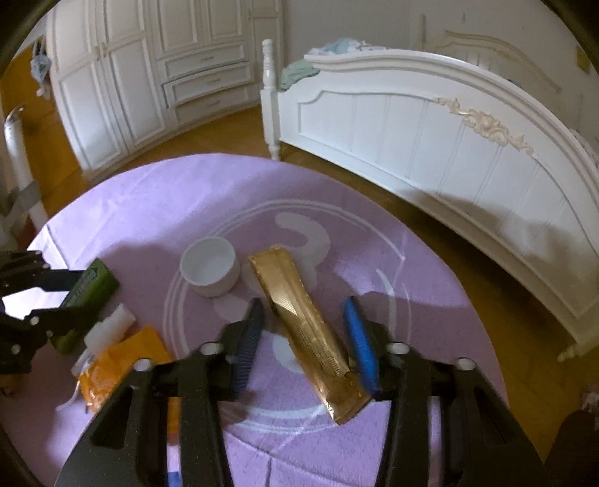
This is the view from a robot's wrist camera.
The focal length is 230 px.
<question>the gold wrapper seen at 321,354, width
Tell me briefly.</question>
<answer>Looks like 2.0 cm.</answer>
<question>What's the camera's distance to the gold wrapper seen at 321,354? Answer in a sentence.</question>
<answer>That's 9.9 cm.</answer>
